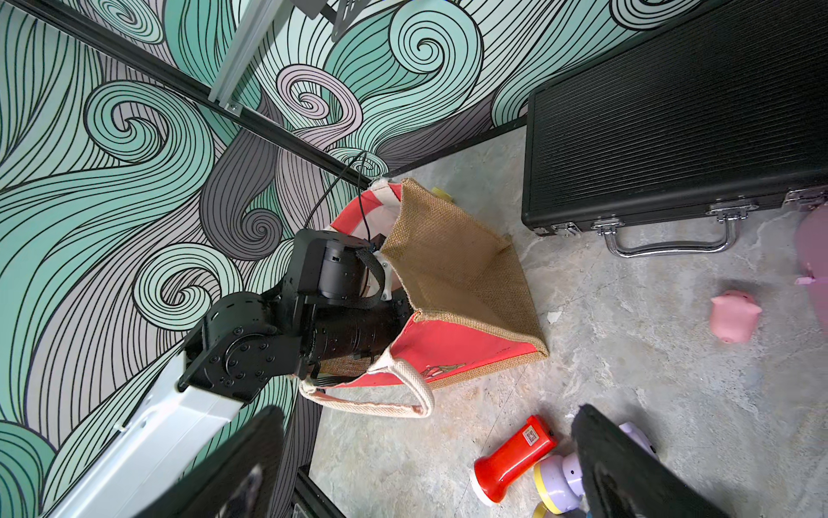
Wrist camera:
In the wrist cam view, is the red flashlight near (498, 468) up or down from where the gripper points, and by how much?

down by 30.3 cm

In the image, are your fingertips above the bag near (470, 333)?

no

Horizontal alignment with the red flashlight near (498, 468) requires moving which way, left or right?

right

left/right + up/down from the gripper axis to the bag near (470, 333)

right by 5.1 cm, down by 12.3 cm

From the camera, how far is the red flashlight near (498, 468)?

37.0 cm

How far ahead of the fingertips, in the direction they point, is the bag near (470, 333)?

18.6 cm

